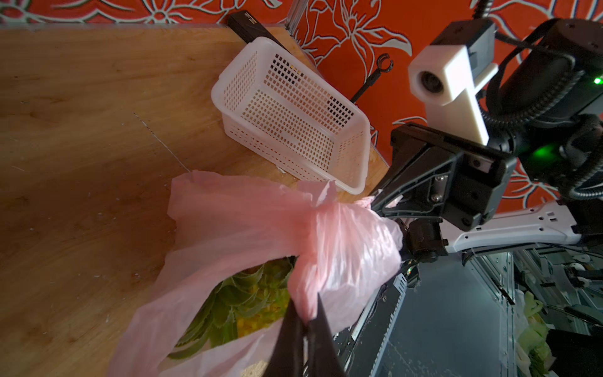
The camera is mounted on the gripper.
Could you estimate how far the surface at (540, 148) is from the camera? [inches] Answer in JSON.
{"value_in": 7.9}
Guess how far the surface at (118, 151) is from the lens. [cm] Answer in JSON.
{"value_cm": 34.9}
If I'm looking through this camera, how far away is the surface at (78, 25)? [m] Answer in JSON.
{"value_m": 0.396}
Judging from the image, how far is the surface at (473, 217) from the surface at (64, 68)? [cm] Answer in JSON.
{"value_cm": 61.5}
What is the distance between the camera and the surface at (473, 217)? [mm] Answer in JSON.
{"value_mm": 181}
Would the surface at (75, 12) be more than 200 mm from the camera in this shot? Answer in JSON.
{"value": true}
